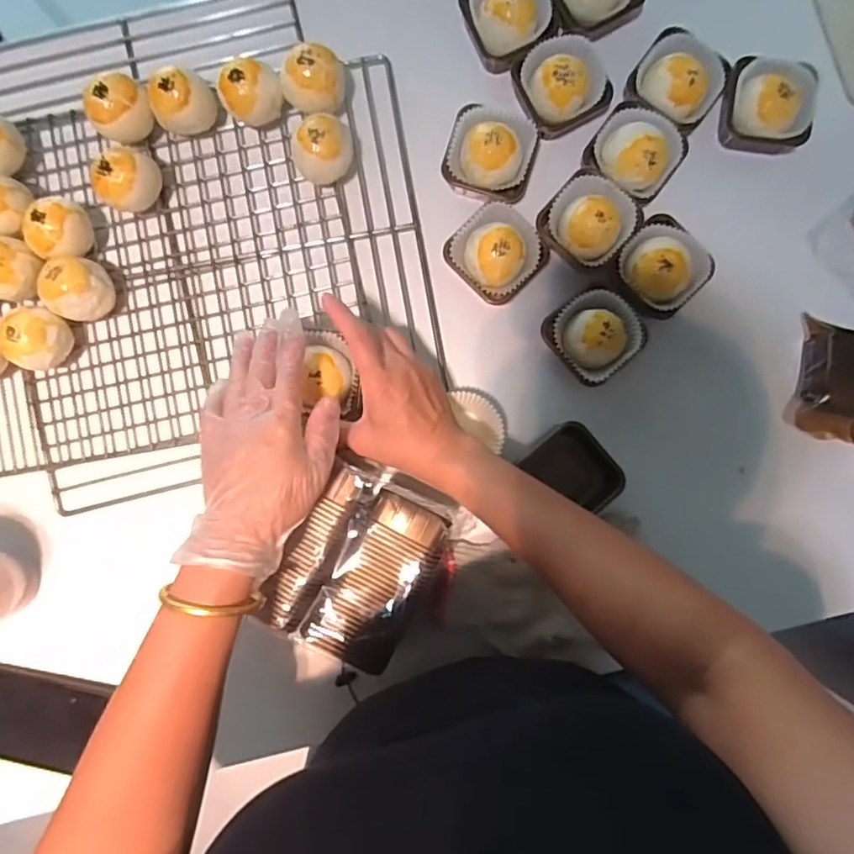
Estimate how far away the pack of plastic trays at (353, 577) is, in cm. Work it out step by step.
Opposite edges: (399, 488), (311, 647)
Real span ≈ 15.3 cm
Span in pixels = sqrt((399 - 311)^2 + (647 - 488)^2) = 182 px
Focal length ≈ 570 px
Depth = focal length * real span / span in pixels = 570 * 15.3 / 182 = 47.9 cm
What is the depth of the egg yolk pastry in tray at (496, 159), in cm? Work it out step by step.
Opposite edges: (503, 109), (476, 198)
Real span ≈ 8.1 cm
Span in pixels = sqrt((503 - 476)^2 + (198 - 109)^2) = 93 px
Depth = focal length * real span / span in pixels = 570 * 8.1 / 93 = 49.6 cm
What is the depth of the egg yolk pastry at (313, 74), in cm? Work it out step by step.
Opposite edges: (312, 42), (312, 113)
Real span ≈ 6.0 cm
Span in pixels = 113 - 42 = 71 px
Depth = focal length * real span / span in pixels = 570 * 6.0 / 71 = 48.2 cm
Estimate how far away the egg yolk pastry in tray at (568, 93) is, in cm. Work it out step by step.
Opposite edges: (539, 43), (583, 125)
Real span ≈ 8.0 cm
Span in pixels = sqrt((583 - 539)^2 + (125 - 43)^2) = 93 px
Depth = focal length * real span / span in pixels = 570 * 8.0 / 93 = 49.0 cm
